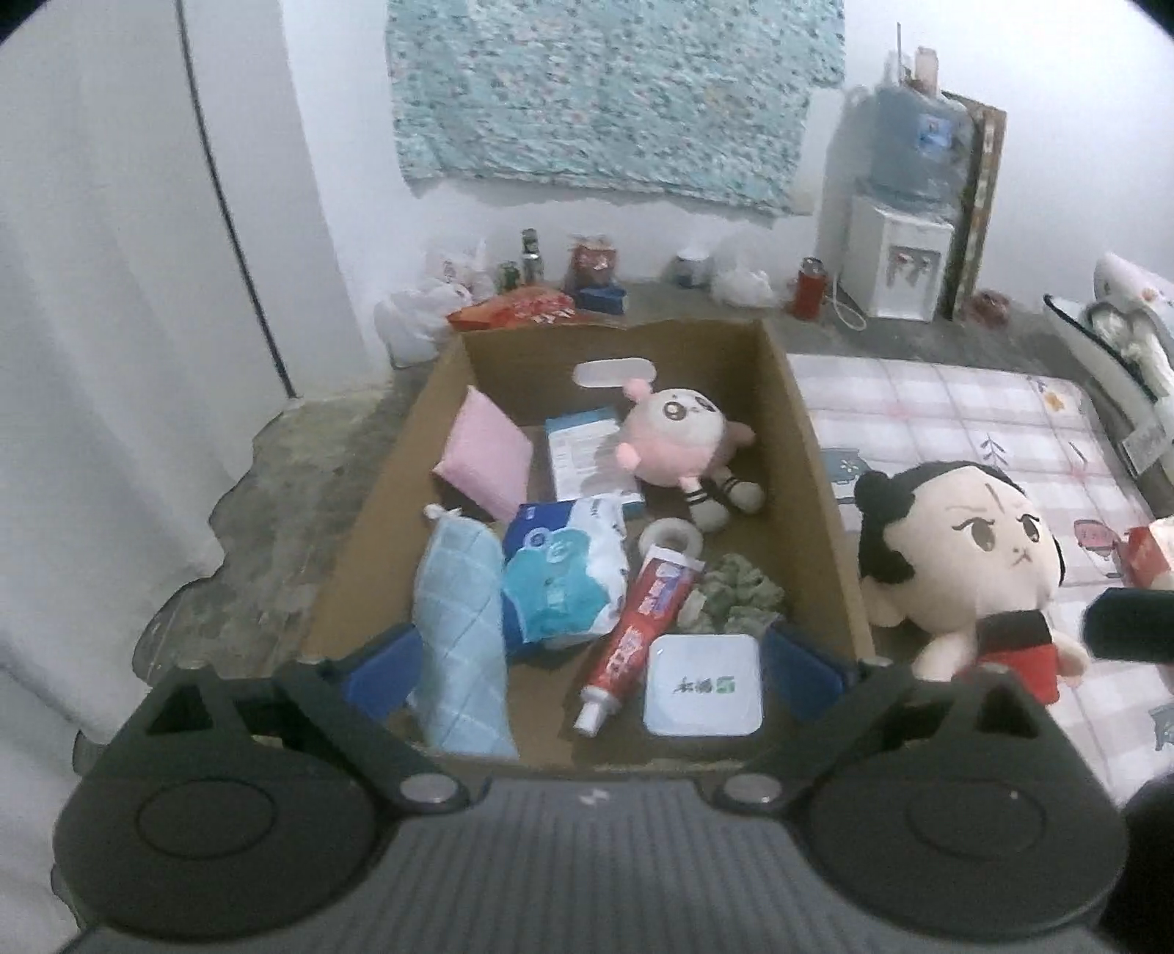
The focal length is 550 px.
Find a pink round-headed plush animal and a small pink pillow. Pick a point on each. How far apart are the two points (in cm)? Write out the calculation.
Pink round-headed plush animal: pixel (683, 441), depth: about 41.2 cm
Small pink pillow: pixel (489, 456), depth: about 44.0 cm
Offset in the image plane: about 15.3 cm
Depth offset = 44.0 - 41.2 = 2.8 cm
Distance = sqrt(offset in the image plane^2 + depth offset^2) = sqrt(15.3^2 + 2.8^2) = 15.6 cm
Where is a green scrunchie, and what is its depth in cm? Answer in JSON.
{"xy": [734, 588], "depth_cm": 35.8}
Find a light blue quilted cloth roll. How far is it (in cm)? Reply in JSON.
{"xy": [463, 624], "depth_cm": 32.2}
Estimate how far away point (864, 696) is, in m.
0.081
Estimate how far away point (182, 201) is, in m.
0.851
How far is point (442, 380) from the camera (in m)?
0.440
